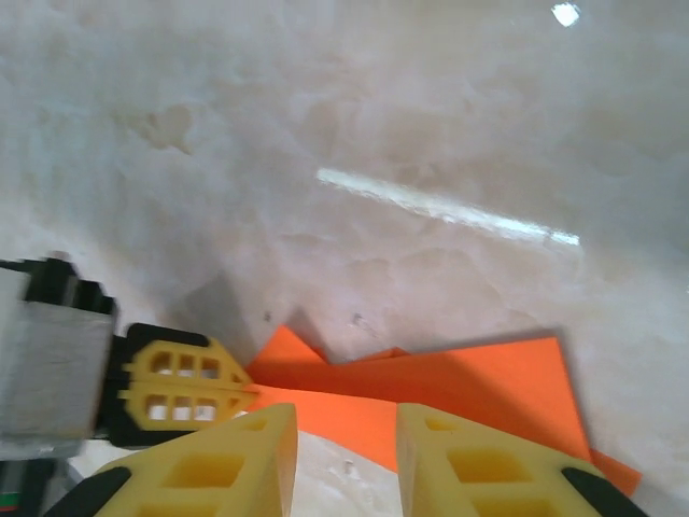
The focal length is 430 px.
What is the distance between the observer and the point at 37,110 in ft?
1.05

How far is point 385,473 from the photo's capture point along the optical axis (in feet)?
0.62

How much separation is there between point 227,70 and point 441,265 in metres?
0.15

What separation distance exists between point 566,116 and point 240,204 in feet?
0.50

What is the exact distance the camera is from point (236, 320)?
23.0 cm

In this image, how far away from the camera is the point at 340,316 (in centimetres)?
19.6

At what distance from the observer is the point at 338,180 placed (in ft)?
0.63

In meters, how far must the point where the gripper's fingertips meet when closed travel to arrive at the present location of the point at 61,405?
0.09

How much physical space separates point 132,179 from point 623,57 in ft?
0.85

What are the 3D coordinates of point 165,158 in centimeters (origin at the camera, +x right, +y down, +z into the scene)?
(-10.6, -6.2, 24.9)

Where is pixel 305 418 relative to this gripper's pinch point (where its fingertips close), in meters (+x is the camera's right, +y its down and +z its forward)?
(-0.020, 0.042, 0.117)

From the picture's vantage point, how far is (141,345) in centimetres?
18.6

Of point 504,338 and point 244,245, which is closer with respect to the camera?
point 504,338

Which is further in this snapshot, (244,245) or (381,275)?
(244,245)

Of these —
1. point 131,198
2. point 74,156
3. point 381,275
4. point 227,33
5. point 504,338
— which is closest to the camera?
point 504,338

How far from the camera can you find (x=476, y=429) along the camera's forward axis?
0.249 ft

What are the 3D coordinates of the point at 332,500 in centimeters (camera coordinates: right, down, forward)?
(-0.6, 11.6, 20.6)

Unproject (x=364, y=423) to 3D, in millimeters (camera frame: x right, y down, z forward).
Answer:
(9, 73, 193)

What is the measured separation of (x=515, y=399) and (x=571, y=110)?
105mm

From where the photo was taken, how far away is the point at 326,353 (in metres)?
0.20

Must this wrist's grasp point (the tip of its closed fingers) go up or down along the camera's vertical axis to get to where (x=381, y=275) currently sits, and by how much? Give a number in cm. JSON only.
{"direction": "up", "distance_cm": 3.0}

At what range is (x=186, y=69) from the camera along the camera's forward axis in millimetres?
234

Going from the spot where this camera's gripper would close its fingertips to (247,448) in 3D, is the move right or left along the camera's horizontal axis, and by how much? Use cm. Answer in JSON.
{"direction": "left", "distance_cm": 1.7}

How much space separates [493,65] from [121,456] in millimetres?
340

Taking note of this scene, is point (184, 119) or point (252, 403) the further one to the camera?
point (184, 119)

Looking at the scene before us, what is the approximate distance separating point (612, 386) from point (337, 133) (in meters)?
0.14

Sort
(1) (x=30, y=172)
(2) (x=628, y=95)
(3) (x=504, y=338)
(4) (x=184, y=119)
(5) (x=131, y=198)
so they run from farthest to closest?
(1) (x=30, y=172)
(5) (x=131, y=198)
(4) (x=184, y=119)
(3) (x=504, y=338)
(2) (x=628, y=95)
